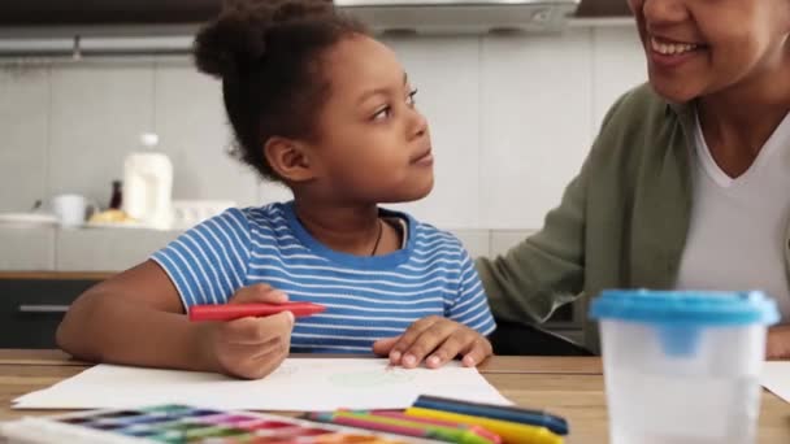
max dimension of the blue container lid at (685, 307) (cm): 9.1
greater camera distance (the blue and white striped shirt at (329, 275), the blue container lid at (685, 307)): blue and white striped shirt
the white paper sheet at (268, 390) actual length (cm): 32.0
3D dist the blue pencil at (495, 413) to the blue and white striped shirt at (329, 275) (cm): 48.9
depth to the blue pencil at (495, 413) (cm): 75.7
